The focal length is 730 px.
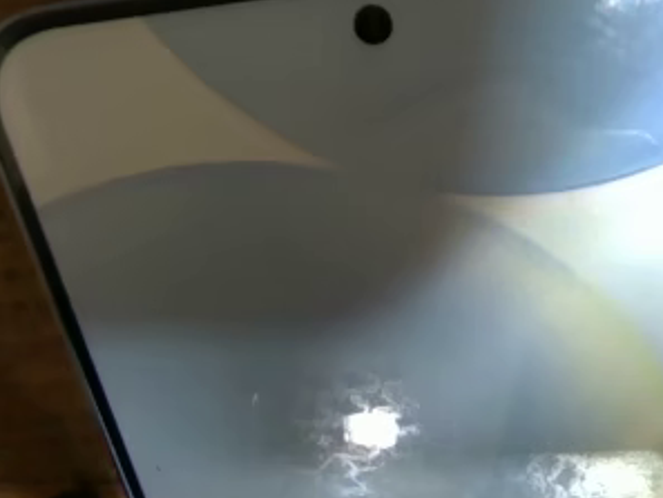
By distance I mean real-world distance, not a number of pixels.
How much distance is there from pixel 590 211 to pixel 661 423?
0.090ft

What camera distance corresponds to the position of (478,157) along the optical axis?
0.068 meters

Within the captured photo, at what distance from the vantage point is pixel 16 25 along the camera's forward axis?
7.1 cm

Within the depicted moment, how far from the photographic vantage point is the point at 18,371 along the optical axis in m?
0.094

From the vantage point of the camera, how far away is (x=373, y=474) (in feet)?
0.274

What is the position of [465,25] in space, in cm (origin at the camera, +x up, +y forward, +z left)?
(2.0, 6.4, -1.2)

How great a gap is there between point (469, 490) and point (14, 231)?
0.059 metres

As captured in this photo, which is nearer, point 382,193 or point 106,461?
point 382,193

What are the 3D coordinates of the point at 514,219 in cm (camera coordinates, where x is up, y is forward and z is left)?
(0.3, 7.0, -1.8)

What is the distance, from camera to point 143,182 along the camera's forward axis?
0.074m

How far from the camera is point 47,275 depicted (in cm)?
8.0

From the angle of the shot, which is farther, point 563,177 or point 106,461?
point 106,461

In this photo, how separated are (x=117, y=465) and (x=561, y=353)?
0.173 feet

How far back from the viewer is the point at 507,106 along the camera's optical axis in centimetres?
6.6

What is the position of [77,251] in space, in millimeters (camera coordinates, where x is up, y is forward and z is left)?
(0, 78, 25)

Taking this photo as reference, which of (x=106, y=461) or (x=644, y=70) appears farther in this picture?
(x=106, y=461)

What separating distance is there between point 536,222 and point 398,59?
20 mm

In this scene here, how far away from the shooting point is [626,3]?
0.061 meters

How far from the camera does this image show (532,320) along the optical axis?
0.241 ft

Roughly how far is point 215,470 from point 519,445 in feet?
0.115
